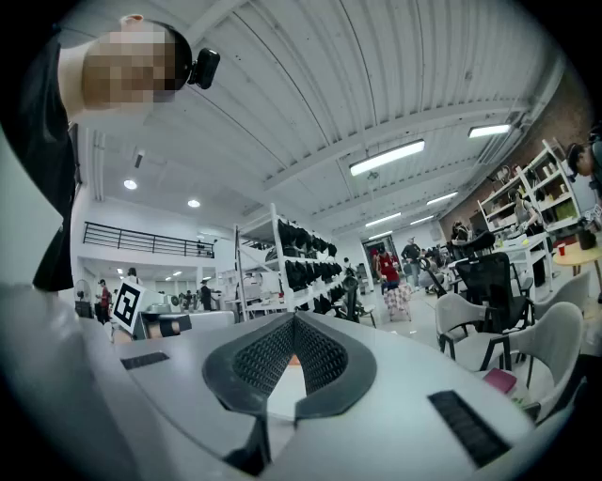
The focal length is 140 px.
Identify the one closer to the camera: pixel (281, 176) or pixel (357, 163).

pixel (357, 163)

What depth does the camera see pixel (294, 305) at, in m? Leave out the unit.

1.18

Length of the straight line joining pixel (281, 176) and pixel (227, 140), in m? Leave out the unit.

0.93

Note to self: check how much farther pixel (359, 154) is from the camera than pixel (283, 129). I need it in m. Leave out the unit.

0.54

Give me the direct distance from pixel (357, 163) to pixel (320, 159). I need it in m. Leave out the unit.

0.53

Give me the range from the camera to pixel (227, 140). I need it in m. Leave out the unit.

1.42

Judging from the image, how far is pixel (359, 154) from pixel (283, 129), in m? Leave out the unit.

1.29

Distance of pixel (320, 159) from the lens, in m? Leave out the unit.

1.81

